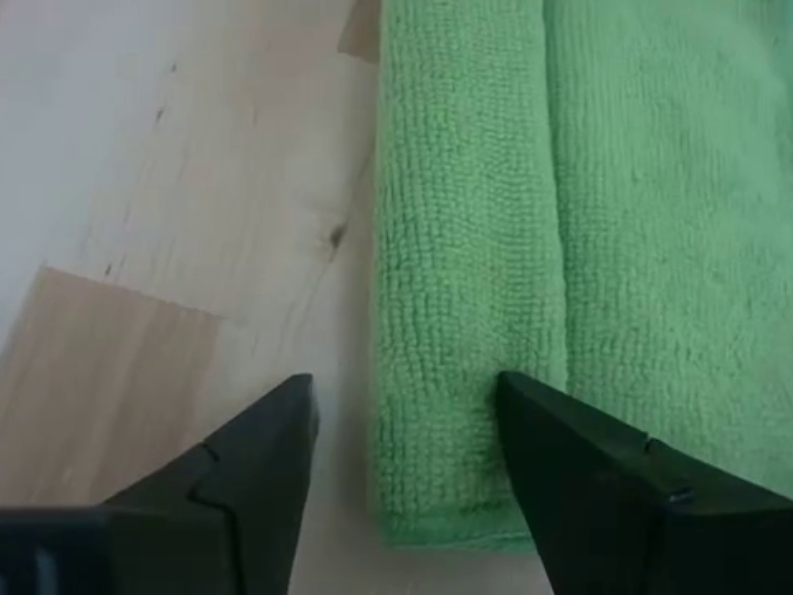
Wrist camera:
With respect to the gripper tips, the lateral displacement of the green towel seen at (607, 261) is 4.5 centimeters right.
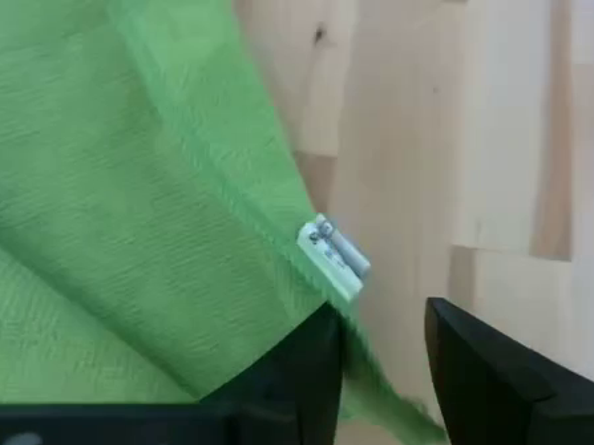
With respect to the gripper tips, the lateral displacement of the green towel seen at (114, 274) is 8.1 centimeters left.
